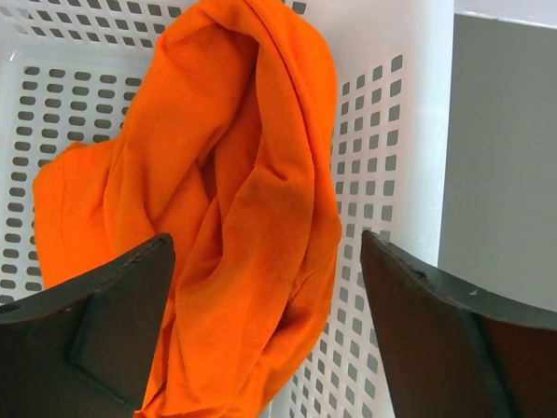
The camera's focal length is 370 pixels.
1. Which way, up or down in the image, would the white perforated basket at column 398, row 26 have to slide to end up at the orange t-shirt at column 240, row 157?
down
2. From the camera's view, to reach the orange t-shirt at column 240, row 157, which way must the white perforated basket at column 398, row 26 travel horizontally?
left
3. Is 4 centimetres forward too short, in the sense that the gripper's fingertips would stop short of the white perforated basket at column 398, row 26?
yes
